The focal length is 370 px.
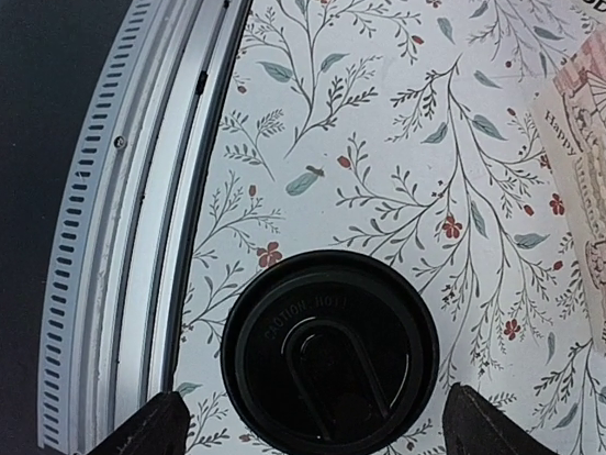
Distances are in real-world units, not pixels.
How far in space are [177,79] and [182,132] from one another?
0.054 metres

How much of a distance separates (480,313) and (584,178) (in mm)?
125

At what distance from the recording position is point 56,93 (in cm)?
31.0

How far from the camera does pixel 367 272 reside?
0.465ft

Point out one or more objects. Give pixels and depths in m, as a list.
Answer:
- metal rail (143, 235): 0.273 m
- takeout coffee (330, 353): 0.132 m

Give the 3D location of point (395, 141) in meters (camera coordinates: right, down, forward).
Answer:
(0.069, -0.064, 0.269)

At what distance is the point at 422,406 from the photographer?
131 millimetres

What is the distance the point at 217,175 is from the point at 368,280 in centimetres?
17.7

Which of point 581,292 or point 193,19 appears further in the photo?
point 193,19

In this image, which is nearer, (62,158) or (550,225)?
(550,225)

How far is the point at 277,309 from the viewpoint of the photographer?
136 mm

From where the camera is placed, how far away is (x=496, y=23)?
28.1 centimetres

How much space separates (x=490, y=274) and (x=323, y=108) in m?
0.176

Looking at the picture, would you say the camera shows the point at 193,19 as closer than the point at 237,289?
No

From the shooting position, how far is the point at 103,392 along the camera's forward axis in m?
0.253

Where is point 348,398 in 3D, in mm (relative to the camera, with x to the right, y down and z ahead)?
(16, 62, 126)

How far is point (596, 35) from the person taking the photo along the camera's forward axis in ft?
0.519

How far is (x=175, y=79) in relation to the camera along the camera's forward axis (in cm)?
29.6
